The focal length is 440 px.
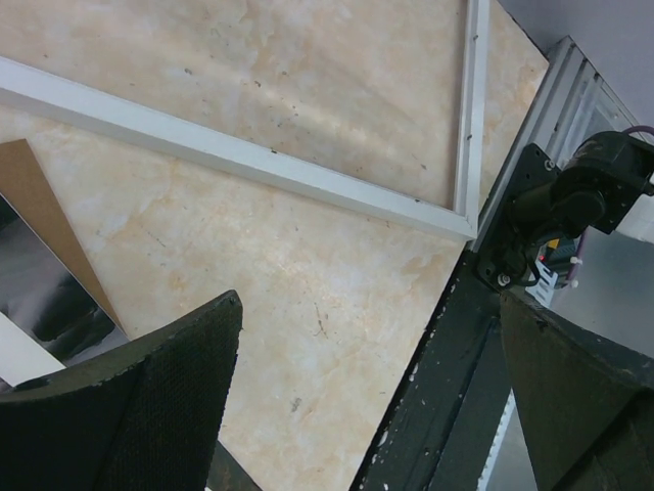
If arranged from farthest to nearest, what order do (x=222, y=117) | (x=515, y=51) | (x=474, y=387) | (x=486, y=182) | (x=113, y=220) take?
(x=515, y=51), (x=486, y=182), (x=474, y=387), (x=222, y=117), (x=113, y=220)

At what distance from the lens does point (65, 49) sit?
33.2 centimetres

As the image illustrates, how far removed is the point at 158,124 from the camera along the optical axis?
326 millimetres

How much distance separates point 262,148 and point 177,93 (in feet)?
0.263

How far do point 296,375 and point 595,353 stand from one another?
296mm

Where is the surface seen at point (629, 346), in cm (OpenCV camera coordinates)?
(39.9, 13.3, 54.0)

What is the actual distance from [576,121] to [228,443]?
58.1cm

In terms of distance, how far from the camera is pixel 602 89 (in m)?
0.617

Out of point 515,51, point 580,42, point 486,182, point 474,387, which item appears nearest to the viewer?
point 474,387

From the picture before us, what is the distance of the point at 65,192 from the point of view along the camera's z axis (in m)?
0.316

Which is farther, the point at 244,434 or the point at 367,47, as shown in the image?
the point at 367,47

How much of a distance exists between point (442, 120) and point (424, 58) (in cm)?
7.2

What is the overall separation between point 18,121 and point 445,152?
36.7cm

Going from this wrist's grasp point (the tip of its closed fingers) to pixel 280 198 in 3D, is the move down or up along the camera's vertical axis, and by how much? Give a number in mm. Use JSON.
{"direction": "up", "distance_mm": 59}

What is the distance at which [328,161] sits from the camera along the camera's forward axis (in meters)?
0.406

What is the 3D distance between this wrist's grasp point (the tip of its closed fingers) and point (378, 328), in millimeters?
258

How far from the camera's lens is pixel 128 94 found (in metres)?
0.344

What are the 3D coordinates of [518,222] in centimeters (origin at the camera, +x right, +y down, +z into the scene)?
(21.0, -2.5, 46.4)

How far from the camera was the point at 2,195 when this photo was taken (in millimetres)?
298

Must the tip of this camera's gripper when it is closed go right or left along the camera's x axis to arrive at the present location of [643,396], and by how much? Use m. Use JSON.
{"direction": "right", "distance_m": 0.037}

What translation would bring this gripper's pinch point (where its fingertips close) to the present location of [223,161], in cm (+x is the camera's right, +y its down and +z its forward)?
(-9.3, -8.3, 19.6)

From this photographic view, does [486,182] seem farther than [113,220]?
Yes

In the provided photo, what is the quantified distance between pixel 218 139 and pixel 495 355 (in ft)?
1.099

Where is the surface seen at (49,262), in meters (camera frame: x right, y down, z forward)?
(-0.178, 0.011, 0.302)

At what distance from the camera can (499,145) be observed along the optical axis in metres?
0.507

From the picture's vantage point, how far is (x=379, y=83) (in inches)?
17.62
